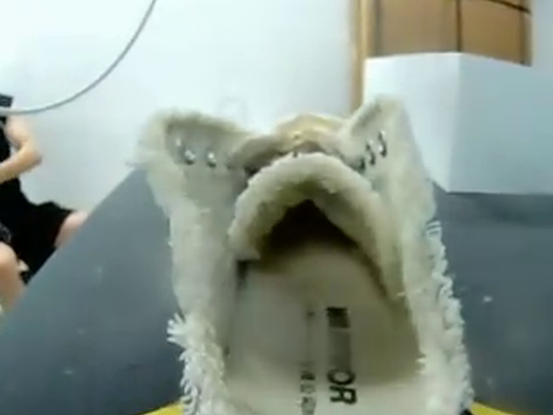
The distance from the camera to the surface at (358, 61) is 1.352 m.
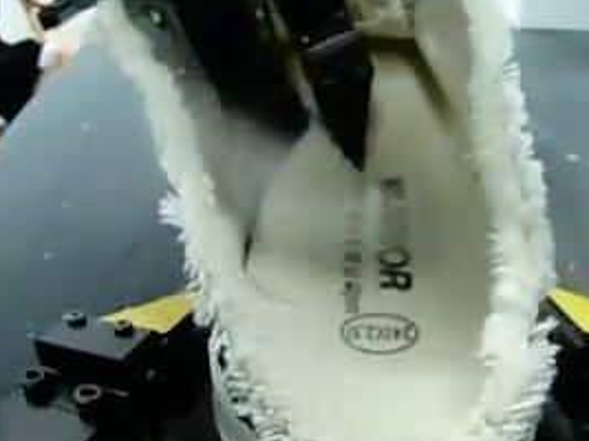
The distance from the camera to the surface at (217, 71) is 0.139 m.
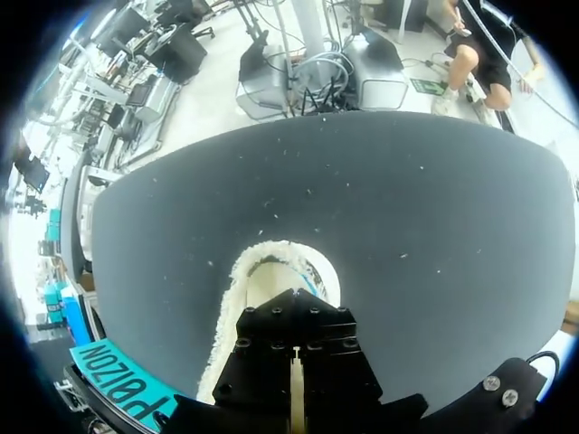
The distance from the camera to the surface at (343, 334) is 0.072 m.
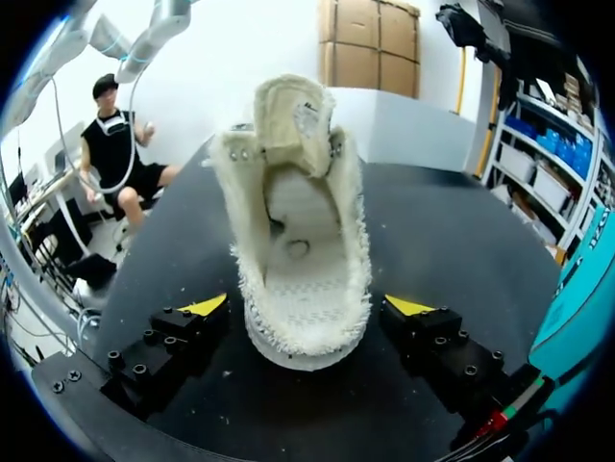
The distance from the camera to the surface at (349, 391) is 0.089 m.
